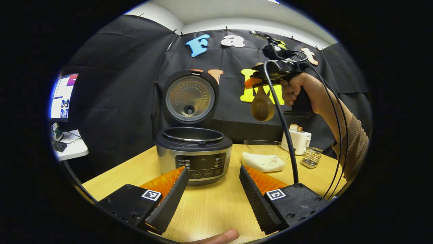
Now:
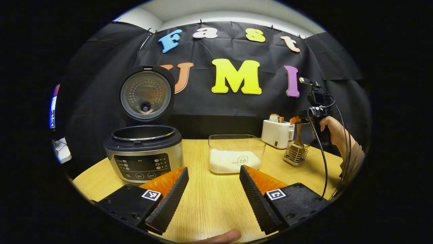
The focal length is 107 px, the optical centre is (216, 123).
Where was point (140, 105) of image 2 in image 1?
[184, 108]
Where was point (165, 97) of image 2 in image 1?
[208, 103]
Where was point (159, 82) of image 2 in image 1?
[204, 88]
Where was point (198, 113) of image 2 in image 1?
[227, 118]
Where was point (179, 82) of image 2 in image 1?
hidden
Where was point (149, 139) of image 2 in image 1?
[208, 140]
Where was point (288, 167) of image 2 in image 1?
[305, 170]
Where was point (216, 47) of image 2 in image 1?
[244, 56]
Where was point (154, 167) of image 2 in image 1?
[213, 166]
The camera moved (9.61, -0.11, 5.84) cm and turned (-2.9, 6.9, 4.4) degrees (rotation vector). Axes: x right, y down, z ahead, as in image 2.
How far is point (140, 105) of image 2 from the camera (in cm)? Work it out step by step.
In image 1: (184, 108)
Lens distortion: too large to triangulate
Estimated depth: about 30.6 cm
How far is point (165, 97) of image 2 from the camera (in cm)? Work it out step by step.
In image 1: (208, 103)
Lens distortion: too large to triangulate
Estimated depth: about 34.7 cm
